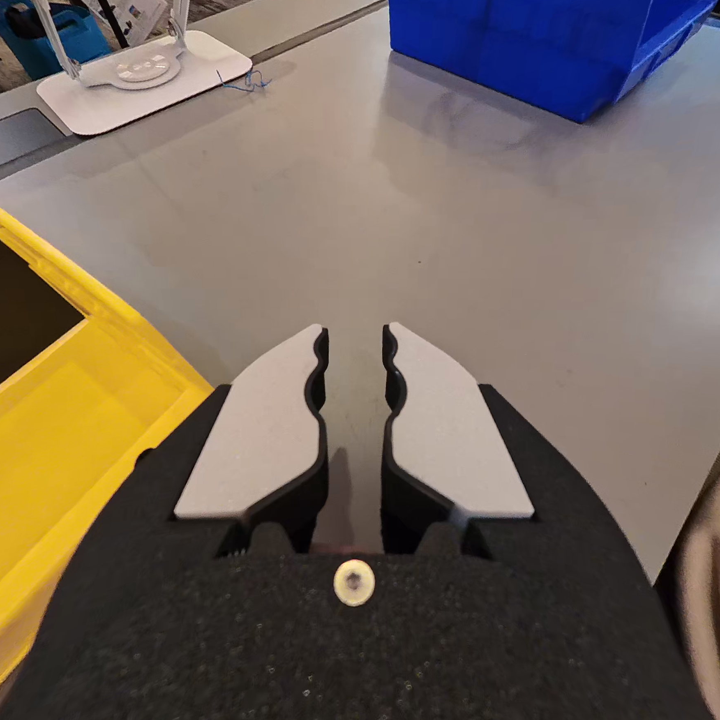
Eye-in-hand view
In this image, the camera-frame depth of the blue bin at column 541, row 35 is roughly 30.0 centimeters.
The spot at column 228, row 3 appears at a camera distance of 221.1 centimeters.
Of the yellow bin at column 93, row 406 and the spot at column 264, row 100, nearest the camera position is the yellow bin at column 93, row 406.
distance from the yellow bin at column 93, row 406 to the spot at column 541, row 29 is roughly 47.9 centimeters
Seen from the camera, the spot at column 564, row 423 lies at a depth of 19.6 centimeters.
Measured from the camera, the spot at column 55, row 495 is 18.3 centimeters away.
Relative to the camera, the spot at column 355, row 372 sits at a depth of 21.5 centimeters.
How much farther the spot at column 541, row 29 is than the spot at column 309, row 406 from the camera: 21.1 centimeters.
